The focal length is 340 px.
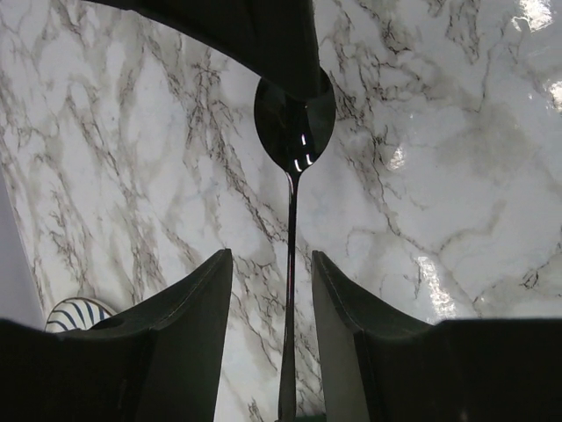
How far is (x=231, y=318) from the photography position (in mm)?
337

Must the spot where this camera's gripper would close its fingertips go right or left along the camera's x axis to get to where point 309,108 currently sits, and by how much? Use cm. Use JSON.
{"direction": "right", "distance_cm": 1.9}

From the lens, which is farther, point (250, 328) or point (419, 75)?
point (250, 328)

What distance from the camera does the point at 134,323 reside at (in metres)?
0.073

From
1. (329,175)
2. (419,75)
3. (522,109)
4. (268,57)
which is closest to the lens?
(268,57)

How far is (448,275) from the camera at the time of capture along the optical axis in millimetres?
245

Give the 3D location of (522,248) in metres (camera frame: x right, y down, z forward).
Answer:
(0.157, 0.022, 0.223)

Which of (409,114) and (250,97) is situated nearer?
(409,114)

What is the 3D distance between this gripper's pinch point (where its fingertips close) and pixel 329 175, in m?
0.143

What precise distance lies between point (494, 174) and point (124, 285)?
389 mm

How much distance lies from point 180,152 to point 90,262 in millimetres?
203

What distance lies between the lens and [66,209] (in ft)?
1.439

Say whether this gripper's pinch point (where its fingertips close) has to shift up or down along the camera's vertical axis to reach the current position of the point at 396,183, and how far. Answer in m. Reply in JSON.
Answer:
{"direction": "up", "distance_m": 0.042}

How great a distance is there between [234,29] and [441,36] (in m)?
0.167

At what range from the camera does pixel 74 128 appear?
413 millimetres

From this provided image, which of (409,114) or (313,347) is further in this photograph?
(313,347)

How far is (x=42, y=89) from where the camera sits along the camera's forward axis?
433 mm

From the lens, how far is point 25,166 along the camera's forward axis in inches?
18.52

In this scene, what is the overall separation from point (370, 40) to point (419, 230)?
0.473ft

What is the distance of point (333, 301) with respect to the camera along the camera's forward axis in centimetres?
9.0

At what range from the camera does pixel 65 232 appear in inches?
17.54

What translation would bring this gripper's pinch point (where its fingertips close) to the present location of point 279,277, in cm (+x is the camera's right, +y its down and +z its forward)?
(0.3, 3.7, 15.8)

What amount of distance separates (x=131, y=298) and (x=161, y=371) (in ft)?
1.231

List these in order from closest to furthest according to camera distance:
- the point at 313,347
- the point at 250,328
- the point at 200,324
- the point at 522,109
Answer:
the point at 200,324
the point at 522,109
the point at 313,347
the point at 250,328

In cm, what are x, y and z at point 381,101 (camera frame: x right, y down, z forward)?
(7.2, -8.4, 25.2)

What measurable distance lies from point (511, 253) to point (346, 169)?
12.7 cm

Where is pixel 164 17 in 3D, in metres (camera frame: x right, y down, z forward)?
(-0.043, -0.071, 0.122)
